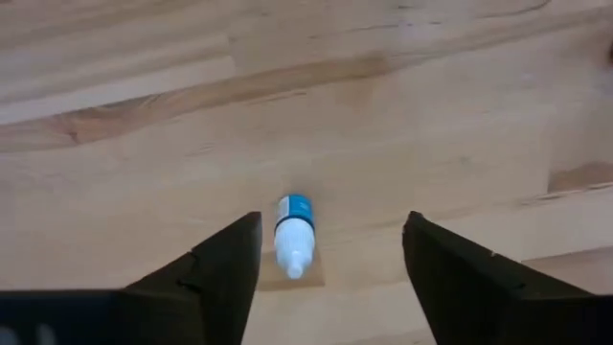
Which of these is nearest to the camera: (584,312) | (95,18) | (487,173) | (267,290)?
(584,312)

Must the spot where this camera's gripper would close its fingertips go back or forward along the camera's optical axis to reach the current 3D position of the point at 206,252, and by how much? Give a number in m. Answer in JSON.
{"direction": "back", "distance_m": 0.037}

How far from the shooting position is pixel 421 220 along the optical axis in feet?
0.326

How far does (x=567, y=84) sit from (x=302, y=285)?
17.2 cm

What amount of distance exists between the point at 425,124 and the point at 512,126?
44 millimetres

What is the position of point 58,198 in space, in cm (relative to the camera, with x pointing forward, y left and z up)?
(15.6, 12.7, -1.2)

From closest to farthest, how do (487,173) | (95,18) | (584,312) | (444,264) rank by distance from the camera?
(584,312) → (444,264) → (95,18) → (487,173)

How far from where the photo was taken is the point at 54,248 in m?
0.168

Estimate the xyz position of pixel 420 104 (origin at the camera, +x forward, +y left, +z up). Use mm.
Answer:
(145, -52, 33)

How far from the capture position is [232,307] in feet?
0.247

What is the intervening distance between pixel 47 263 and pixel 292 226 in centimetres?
14.7

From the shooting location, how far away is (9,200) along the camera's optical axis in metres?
0.155

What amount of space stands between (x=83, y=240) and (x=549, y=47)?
249 millimetres

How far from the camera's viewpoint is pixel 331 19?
12.9 centimetres

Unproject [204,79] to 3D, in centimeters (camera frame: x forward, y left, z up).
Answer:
(13.6, 4.6, 4.3)

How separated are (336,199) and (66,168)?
5.29 inches

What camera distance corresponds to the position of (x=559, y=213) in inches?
6.86

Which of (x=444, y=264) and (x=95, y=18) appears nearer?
(x=444, y=264)

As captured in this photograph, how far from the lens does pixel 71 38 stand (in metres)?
0.127

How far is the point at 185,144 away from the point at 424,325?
18.8 cm

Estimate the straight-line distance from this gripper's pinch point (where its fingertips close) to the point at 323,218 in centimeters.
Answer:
5.8

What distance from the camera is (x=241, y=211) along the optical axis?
164 mm

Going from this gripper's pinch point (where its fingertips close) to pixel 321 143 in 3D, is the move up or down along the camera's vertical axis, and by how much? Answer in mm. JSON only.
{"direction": "up", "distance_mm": 35}

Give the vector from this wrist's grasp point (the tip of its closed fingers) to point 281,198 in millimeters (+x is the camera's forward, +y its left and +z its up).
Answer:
(53, 25, 7)

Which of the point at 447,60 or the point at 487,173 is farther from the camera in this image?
the point at 487,173

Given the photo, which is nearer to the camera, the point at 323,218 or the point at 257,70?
the point at 257,70

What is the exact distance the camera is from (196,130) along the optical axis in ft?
0.476
